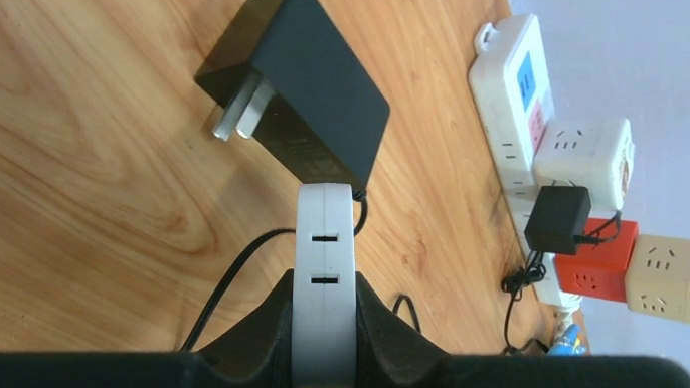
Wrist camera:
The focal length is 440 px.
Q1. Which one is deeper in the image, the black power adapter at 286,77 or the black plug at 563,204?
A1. the black plug

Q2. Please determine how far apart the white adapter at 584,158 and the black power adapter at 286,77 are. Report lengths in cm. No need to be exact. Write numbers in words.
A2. twenty-seven centimetres

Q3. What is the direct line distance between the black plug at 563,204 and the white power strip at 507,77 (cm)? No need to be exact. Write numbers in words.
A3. eleven centimetres

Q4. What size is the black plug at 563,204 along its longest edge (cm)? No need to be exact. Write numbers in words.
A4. five centimetres

